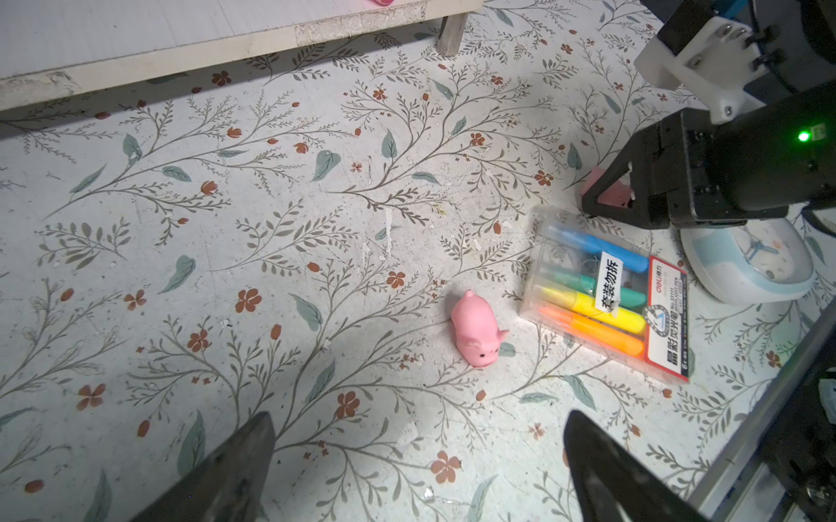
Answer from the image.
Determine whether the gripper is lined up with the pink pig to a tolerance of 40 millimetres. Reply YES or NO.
NO.
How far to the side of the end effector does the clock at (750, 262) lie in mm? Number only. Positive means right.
292
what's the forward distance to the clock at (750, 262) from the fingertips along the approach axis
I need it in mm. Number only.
163
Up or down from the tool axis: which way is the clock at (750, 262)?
down
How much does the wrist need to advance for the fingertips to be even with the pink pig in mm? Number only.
94
